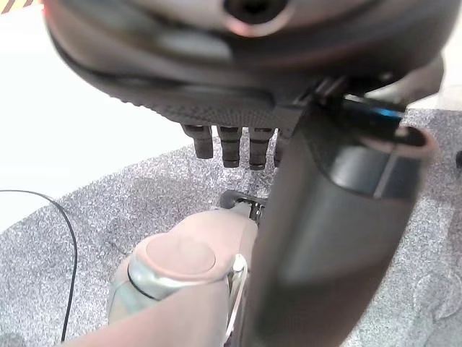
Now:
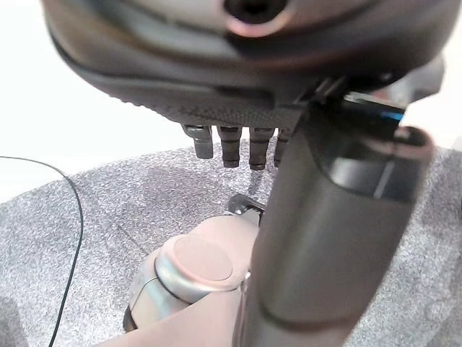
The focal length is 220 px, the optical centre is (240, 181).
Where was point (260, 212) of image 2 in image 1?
[252, 204]
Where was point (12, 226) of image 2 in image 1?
[7, 260]
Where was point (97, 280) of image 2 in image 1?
[99, 301]
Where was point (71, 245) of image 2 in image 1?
[68, 269]
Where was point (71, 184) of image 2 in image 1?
[58, 208]
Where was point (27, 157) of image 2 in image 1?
[11, 188]
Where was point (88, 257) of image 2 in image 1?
[87, 279]
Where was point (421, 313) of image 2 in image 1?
[435, 281]
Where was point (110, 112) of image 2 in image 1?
[87, 129]
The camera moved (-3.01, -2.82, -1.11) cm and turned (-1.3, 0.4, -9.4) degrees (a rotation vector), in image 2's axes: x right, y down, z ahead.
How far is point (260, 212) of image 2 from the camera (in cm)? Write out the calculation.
Match in image 1: (252, 204)
Lens distortion: small
Corrected for the turn = (252, 204) rotated by (1.3, -0.4, 9.4) degrees = (247, 201)
Shift in x = 247 − 260 = -13 px
Pixels from centre = 247 − 240 = 7 px
Depth = (focal length × move right − pixels from centre × move ahead) / shift = (220 × (-3.01) − 7 × (-1.11)) / (-13) = (-662.2 − (-7.77)) / (-13) = -654.43 / (-13) = 50.3 cm
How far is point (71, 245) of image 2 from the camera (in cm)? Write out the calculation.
Match in image 1: (68, 269)
Lens distortion: small
Corrected for the turn = (68, 269) rotated by (1.3, -0.4, 9.4) degrees = (55, 235)
Shift in x = 55 − 71 = -16 px
Pixels from centre = 55 − 240 = -185 px
Depth = (focal length × move right − pixels from centre × move ahead) / shift = (220 × (-3.01) − (-185) × (-1.11)) / (-16) = (-662.2 − 205.35) / (-16) = -867.55 / (-16) = 54.2 cm
